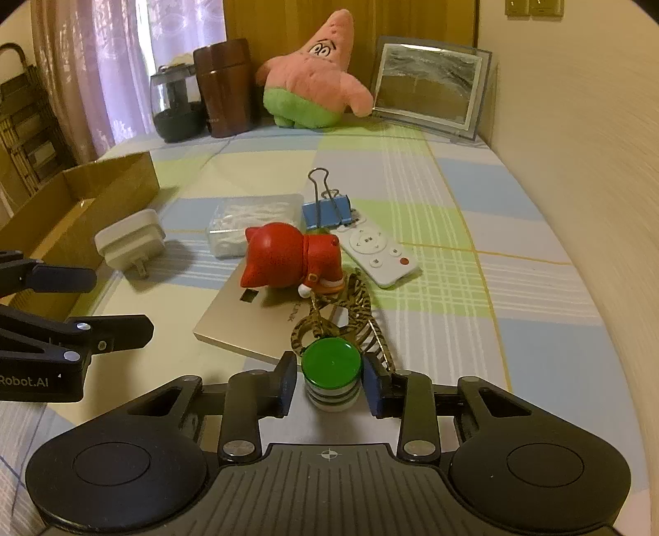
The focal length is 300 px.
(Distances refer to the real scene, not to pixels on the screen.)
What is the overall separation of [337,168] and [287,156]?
0.290 feet

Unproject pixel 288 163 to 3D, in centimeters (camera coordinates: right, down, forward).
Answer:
(-5.4, -16.8, 40.0)

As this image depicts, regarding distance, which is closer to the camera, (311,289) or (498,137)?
(311,289)

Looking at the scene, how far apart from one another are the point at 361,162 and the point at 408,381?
35.9 centimetres

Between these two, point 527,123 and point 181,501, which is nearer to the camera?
point 181,501

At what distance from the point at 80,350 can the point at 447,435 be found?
0.18m

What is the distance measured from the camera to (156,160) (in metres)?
0.48

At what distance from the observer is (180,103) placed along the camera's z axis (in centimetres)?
50.0

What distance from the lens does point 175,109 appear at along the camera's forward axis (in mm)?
499

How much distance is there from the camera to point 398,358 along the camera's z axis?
18.7 centimetres

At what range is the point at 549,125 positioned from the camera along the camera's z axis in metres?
0.26

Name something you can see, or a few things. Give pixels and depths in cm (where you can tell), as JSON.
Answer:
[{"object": "white remote", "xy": [377, 250], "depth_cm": 24.3}, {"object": "green-capped bottle", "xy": [331, 377], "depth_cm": 12.9}, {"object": "tan board", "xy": [244, 325], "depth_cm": 20.3}, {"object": "white plug adapter", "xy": [130, 241], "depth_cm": 22.2}, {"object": "blue binder clip", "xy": [327, 212], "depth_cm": 25.8}, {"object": "cardboard box", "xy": [95, 193]}]

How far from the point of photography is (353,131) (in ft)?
1.57

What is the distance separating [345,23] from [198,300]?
0.52m

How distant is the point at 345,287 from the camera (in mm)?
211

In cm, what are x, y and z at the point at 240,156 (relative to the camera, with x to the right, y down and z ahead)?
(-13.6, -19.9, 43.6)

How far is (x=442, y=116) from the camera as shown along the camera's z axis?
1.475 feet

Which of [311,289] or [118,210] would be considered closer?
[311,289]
